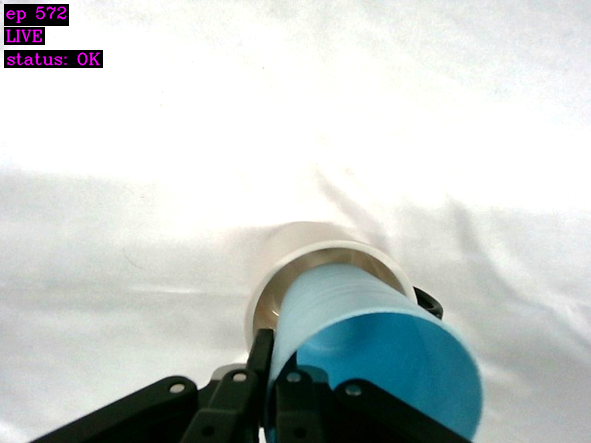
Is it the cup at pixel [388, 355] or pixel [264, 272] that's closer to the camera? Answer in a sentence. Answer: The cup at pixel [388, 355] is nearer the lens.
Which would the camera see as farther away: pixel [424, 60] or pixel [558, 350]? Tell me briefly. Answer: Probably pixel [558, 350].
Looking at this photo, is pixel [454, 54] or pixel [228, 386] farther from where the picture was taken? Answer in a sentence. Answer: Pixel [454, 54] is the farther one.
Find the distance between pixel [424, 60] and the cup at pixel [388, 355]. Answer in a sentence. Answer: It comes to 20.4 cm.
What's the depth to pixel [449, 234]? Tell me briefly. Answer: Somewhere near 28.0 cm.
